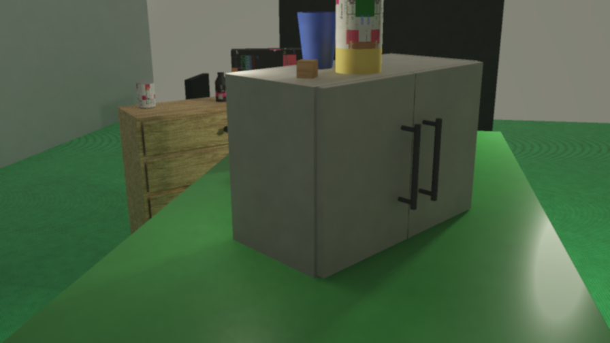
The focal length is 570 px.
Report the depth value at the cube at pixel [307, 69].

34.6 in

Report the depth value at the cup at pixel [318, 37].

38.1 in

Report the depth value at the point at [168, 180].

94.7 in

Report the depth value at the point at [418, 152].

36.5 in

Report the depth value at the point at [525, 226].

42.4 in

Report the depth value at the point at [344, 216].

34.9 in

